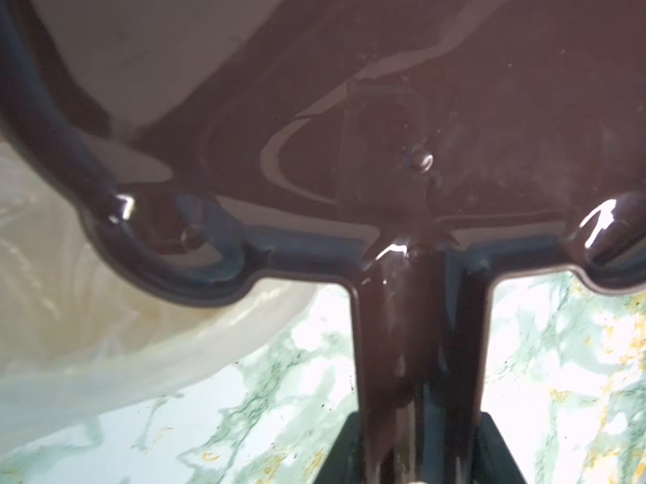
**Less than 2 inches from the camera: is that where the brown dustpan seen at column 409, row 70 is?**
Nope

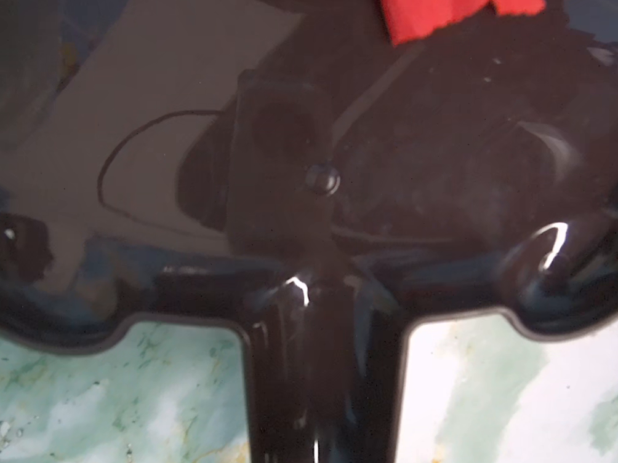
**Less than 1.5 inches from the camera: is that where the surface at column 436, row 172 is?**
Nope

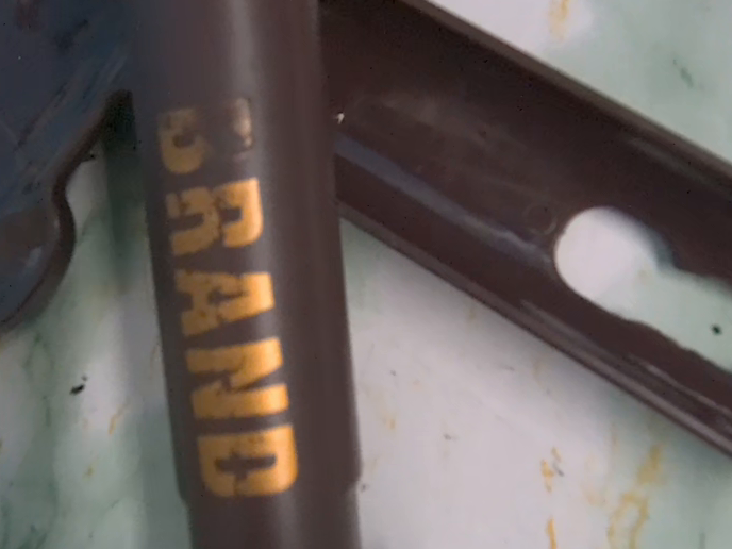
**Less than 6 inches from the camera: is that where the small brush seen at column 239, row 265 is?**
Yep

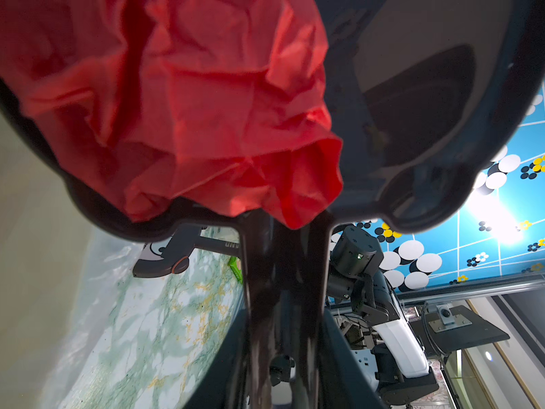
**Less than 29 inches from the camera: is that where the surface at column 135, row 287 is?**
Yep

